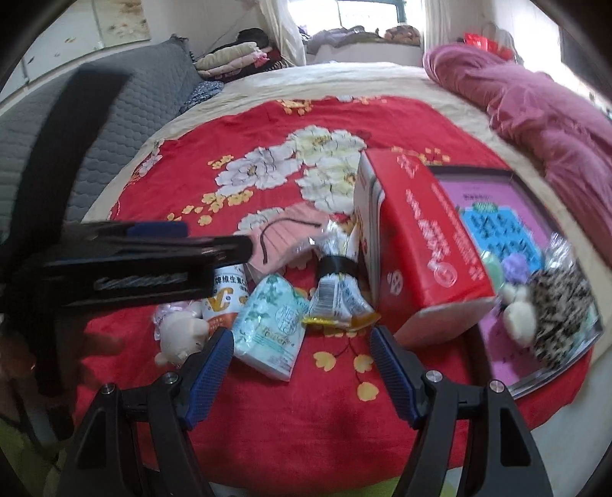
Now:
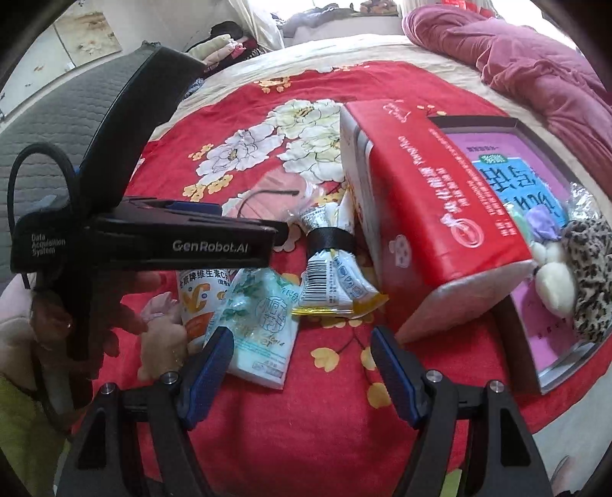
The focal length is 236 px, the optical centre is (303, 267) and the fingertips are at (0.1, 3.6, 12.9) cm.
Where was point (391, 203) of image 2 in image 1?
[392, 245]
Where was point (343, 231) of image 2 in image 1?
[350, 260]
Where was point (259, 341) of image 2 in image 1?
[276, 340]
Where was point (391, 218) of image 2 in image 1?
[390, 256]
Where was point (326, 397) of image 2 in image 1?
[324, 391]
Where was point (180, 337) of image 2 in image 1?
[203, 330]
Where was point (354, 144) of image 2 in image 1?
[369, 190]
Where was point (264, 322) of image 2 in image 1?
[281, 325]
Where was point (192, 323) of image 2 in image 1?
[216, 320]
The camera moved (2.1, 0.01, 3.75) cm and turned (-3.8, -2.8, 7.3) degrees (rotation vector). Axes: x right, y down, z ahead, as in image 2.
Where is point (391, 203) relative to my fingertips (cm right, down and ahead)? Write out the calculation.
Match in image 1: (392, 245)
Lens distortion: too large to triangulate
Depth ≈ 11.2 cm
Right of the camera ≈ 4.5 cm
Down from the camera ≈ -3.3 cm
Offset = (right, down, depth) - fingertips = (4.5, -3.3, 11.2) - (0.1, 3.6, 12.9) = (4.4, -6.9, -1.7) cm
Between the fingers? no
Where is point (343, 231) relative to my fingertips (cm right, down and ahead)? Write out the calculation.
Match in image 1: (350, 260)
Lens distortion: small
Without the rotation = (350, 260) rotated by (3.8, 2.8, -7.3) degrees = (360, 237)
Disparity in x = 360 - 343 = 17 px
Pixels from centre = 360 - 303 = 57 px
Depth = (focal length · move right - pixels from centre · move ahead) / disparity = (236 · 2.1 - 57 · 3.75) / 17 = (495.6 - 213.75) / 17 = 281.85 / 17 = 16.6 cm
Right of the camera = (x - centre x) · depth / focal length = (343 - 303) · 16.6 / 236 = 2.8 cm
Down from the camera = (y - centre y) · depth / focal length = (231 - 267) · 16.6 / 236 = -2.5 cm
Offset = (right, down, depth) - fingertips = (2.8, -2.5, 16.6) - (0.1, 3.6, 12.9) = (2.7, -6.1, 3.7) cm
Between the fingers? no
